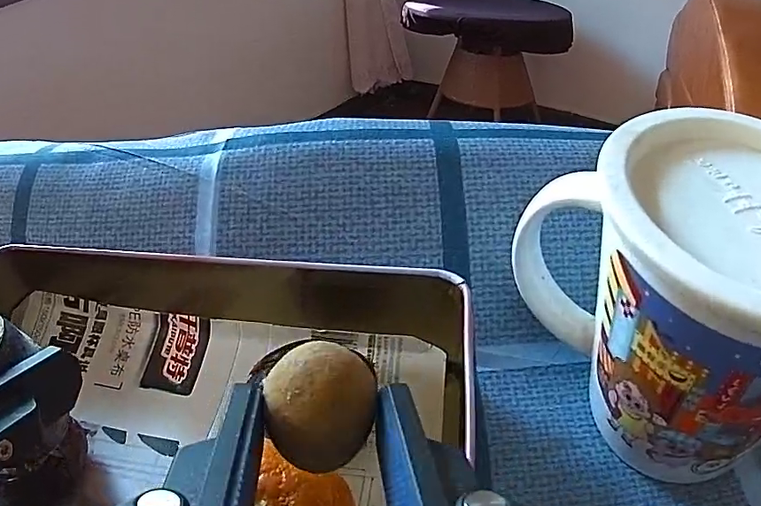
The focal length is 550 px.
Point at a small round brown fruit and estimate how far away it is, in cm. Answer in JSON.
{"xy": [320, 415], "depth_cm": 11.2}
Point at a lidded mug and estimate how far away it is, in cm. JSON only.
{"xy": [716, 305], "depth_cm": 9.5}
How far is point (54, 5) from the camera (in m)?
1.164
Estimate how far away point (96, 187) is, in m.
0.250
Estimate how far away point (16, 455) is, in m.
0.106
